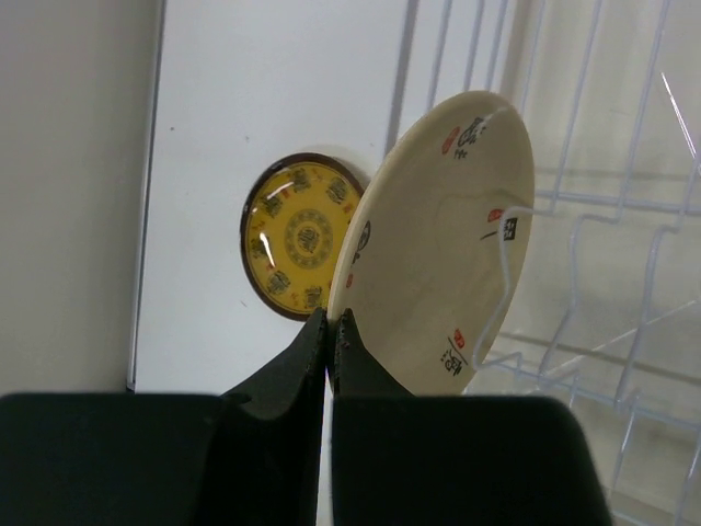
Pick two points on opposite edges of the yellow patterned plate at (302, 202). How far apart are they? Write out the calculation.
Real size: about 14.9 cm
Edge pixels: (269, 306), (317, 153)
Size in the image = sqrt((317 - 269)^2 + (306 - 153)^2) = 160 px
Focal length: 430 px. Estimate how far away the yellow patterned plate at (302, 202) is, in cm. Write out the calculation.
Distance from the camera = focal length * real size / size in the image = 430 * 14.9 / 160 = 40.0 cm
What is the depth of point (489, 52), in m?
0.31
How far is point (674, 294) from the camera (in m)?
0.25
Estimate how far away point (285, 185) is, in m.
0.40
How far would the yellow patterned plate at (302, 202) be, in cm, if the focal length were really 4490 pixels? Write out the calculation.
Distance from the camera = focal length * real size / size in the image = 4490 * 14.9 / 160 = 418.1 cm
